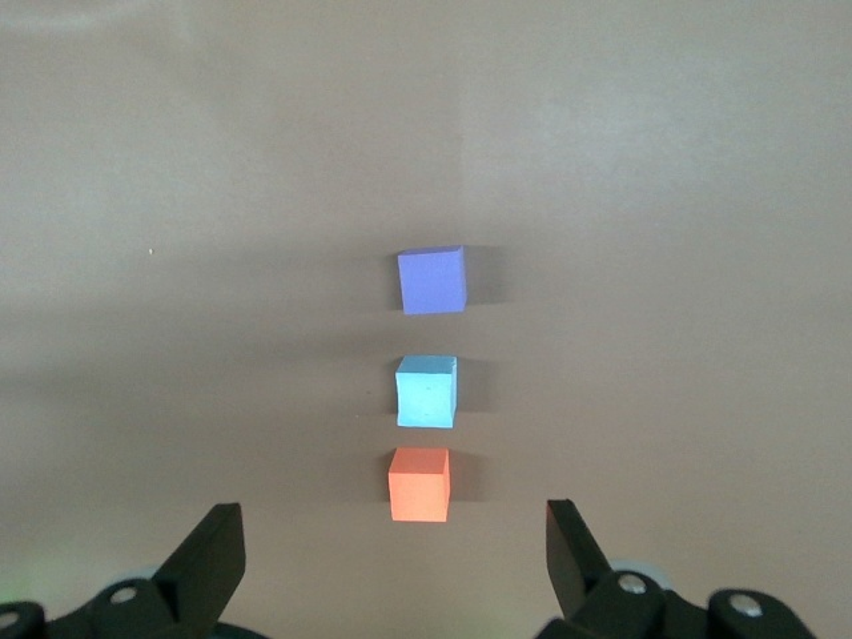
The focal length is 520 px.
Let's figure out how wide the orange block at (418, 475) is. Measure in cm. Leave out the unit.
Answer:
6.7
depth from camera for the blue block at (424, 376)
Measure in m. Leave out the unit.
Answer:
0.540
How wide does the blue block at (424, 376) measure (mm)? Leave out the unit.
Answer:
62
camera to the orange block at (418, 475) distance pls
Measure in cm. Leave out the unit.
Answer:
57.0
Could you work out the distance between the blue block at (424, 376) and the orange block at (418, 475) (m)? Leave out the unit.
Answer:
0.118
